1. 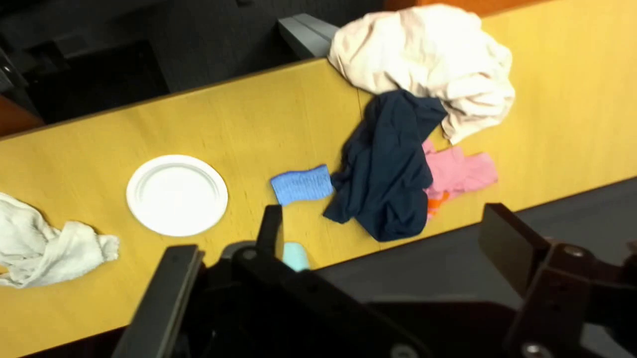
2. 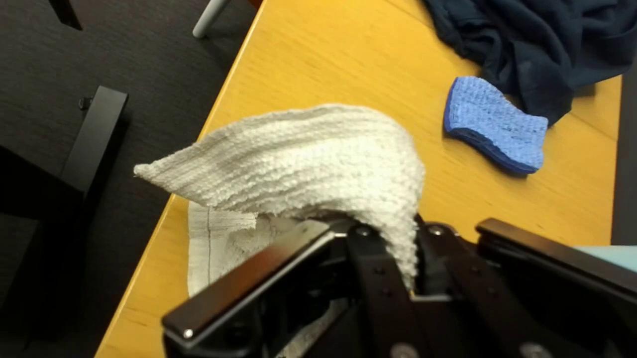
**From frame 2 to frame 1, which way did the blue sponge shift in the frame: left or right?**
Left

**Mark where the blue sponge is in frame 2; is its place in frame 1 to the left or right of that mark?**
Left

